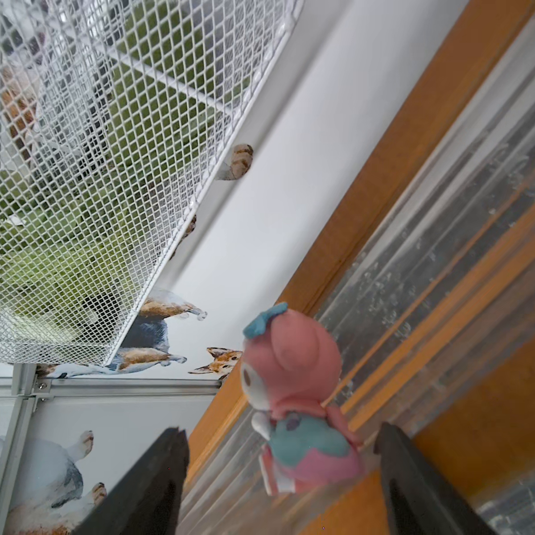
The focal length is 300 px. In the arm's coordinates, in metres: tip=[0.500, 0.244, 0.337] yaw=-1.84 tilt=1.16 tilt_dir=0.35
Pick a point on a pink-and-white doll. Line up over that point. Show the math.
Pink-and-white doll: pixel (298, 402)
Going straight down, the gripper lands at: (285, 441)
Offset right in the picture: about 0.008 m
Offset up in the picture: about 0.012 m
Picture right, in the arm's axes = (cos(yaw), sin(yaw)) = (cos(-1.84), sin(-1.84)) = (-0.266, -0.964)
Picture up, in the arm's axes = (-sin(yaw), cos(yaw)) = (0.964, -0.266)
Move = offset right * picture right + offset up * picture up = 0.008 * (-0.266, -0.964) + 0.012 * (0.964, -0.266) = (0.009, -0.011) m
New position = tip + move = (0.500, 0.244) + (0.009, -0.011) = (0.509, 0.233) m
Length of the move = sqrt(0.009^2 + (-0.011)^2) = 0.014 m
Already lined up (within 0.02 m)? 0.014 < 0.02, so yes
